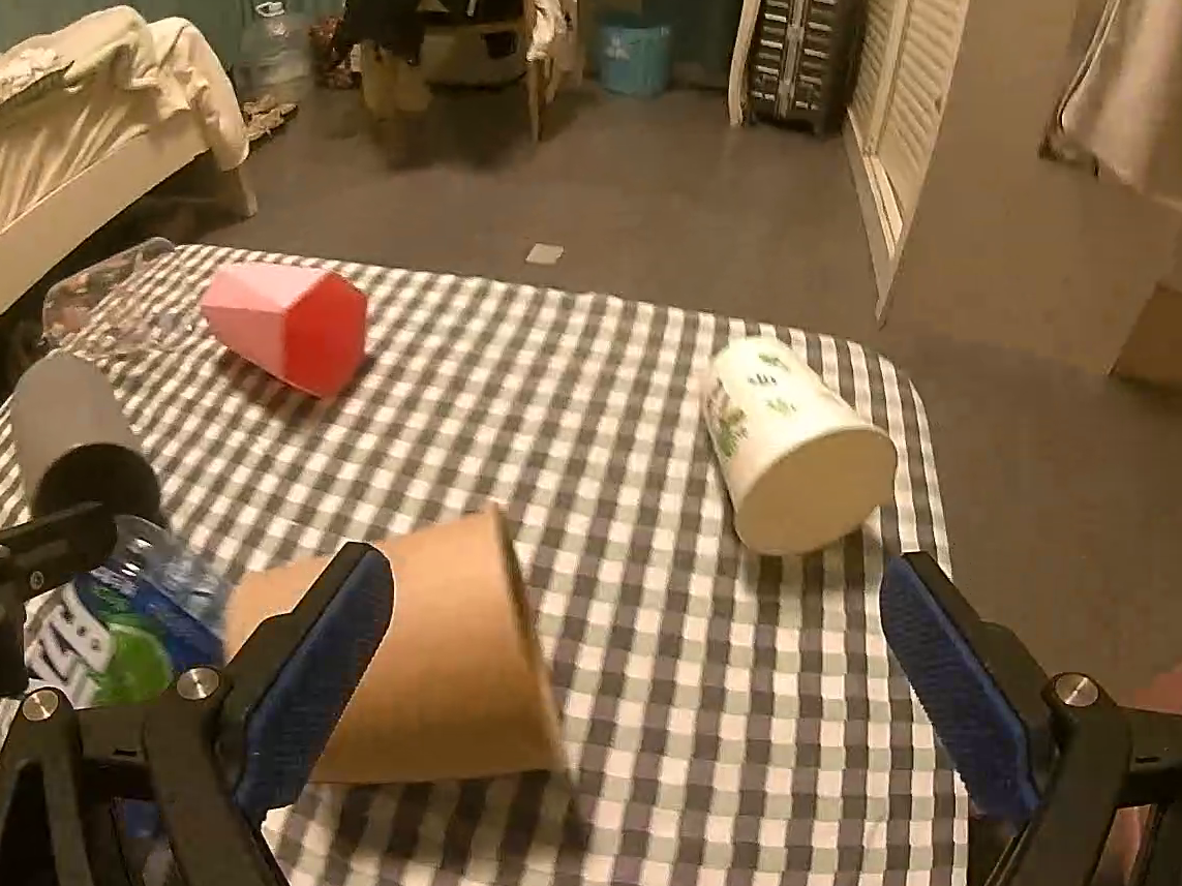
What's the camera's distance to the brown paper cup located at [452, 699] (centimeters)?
~14.3 cm
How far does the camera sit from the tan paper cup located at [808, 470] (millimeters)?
~235 mm
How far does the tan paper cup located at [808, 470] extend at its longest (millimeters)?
~94 mm
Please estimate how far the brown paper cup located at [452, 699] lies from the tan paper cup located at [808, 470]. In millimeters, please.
~152 mm
